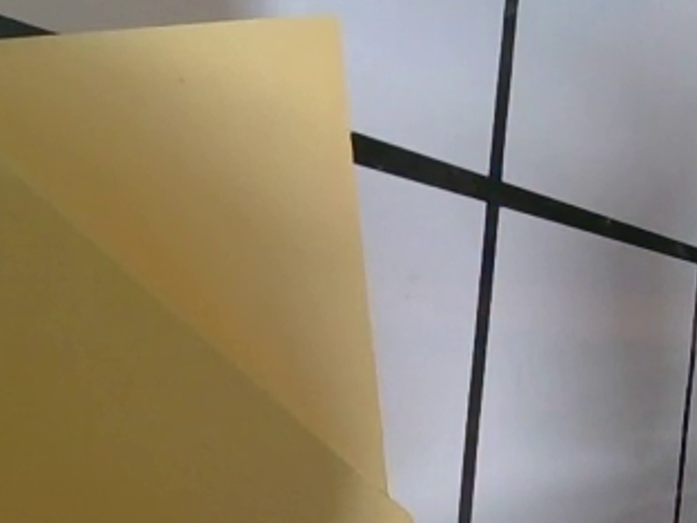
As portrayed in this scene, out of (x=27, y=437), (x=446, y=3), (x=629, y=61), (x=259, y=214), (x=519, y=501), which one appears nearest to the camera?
(x=27, y=437)

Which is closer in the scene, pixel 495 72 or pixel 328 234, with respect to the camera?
pixel 328 234

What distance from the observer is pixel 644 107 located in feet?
0.61

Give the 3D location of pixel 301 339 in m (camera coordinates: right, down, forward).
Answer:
(-0.006, 0.010, 0.107)

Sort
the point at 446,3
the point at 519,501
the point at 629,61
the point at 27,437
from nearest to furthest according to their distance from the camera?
1. the point at 27,437
2. the point at 446,3
3. the point at 519,501
4. the point at 629,61

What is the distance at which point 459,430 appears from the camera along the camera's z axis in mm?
136

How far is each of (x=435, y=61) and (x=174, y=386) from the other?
63 mm

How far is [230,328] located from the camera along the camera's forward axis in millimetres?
99

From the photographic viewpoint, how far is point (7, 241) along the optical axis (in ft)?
0.25

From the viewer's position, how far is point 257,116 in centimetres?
10.0

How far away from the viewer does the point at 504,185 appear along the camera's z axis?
14.4 cm

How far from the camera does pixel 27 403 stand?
0.08 m

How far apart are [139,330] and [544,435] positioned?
0.305 feet

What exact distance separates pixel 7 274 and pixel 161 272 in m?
0.02

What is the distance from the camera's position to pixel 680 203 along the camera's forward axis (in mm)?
203

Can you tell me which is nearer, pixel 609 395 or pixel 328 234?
pixel 328 234

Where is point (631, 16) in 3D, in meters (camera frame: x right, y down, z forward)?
(0.056, -0.048, 0.178)

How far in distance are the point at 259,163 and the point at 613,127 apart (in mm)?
97

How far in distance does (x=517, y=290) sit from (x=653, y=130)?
64mm

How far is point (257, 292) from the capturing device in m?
0.10

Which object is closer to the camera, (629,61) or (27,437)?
(27,437)

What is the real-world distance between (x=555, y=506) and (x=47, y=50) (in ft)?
0.41

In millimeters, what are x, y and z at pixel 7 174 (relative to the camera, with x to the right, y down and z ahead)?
(-29, -7, 77)
